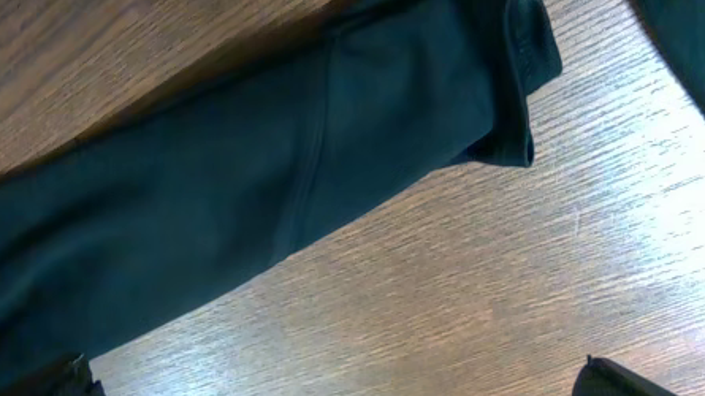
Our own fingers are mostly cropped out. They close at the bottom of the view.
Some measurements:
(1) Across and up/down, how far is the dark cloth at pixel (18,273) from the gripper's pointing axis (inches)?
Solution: Left by 6.0 inches, down by 2.5 inches
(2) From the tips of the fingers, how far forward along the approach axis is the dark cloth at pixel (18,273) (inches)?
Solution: Roughly 5.2 inches
